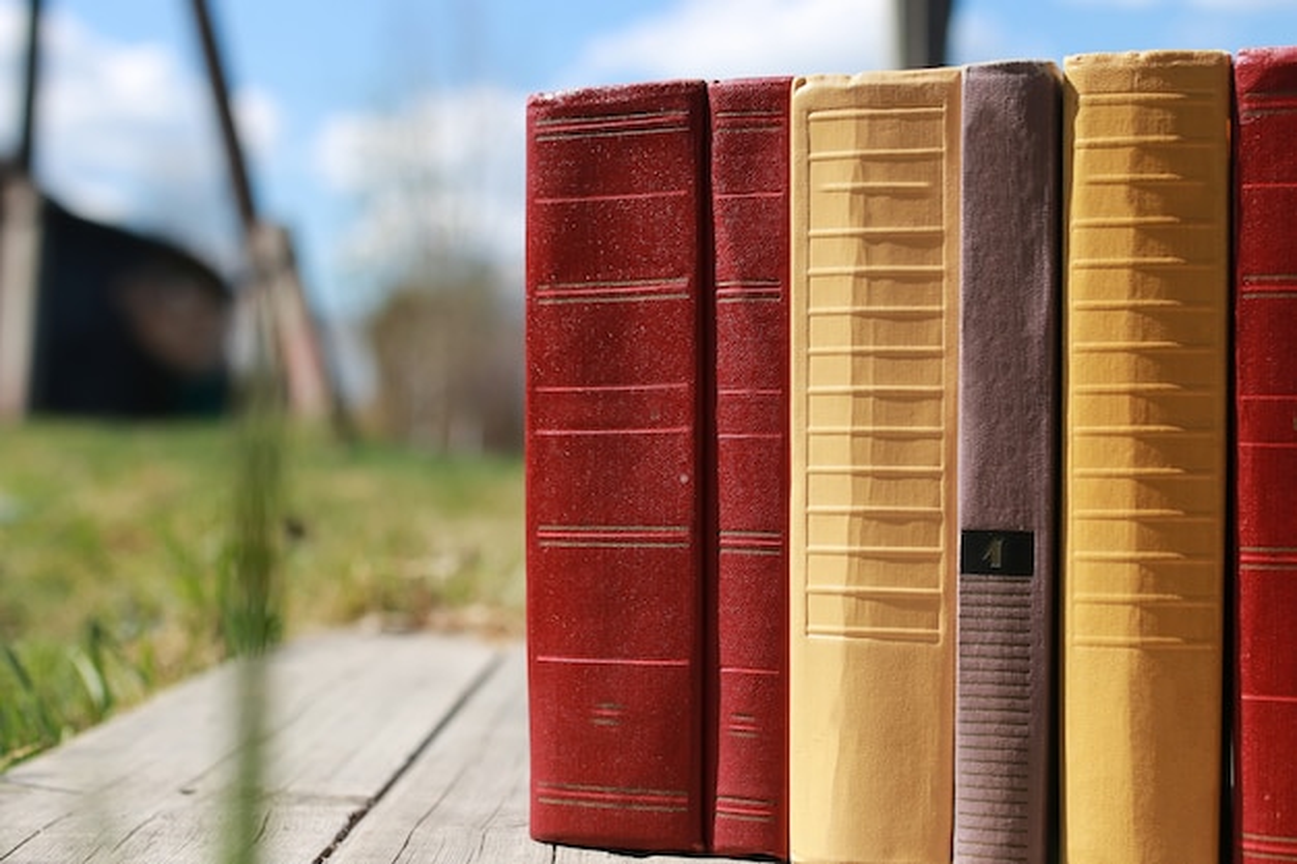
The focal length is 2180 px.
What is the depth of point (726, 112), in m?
0.58
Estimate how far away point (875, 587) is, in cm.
56.9
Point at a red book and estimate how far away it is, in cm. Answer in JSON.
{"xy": [614, 461], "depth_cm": 59.0}
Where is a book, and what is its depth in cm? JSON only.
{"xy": [748, 469], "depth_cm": 58.1}
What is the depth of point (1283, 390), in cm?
55.0
